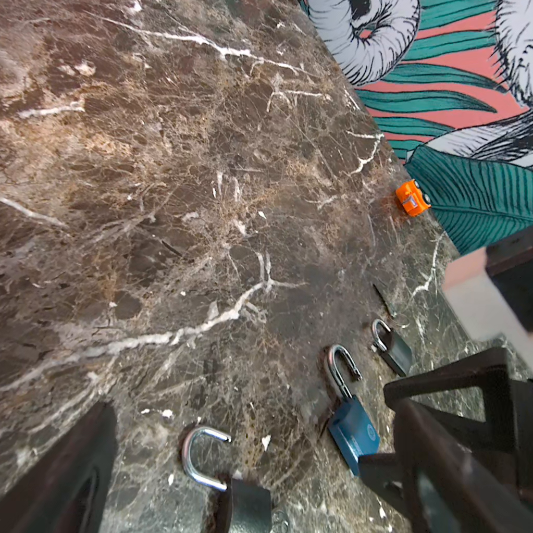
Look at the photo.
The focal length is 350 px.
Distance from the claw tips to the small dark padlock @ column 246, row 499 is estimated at 0.13 m.
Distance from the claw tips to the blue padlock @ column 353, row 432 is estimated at 0.20 m.
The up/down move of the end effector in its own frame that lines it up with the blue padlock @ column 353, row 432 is 0.15 m down.
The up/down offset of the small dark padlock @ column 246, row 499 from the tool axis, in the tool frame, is 0.12 m down.
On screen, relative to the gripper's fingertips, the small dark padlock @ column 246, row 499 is lower.
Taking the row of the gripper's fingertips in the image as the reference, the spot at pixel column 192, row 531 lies below it.
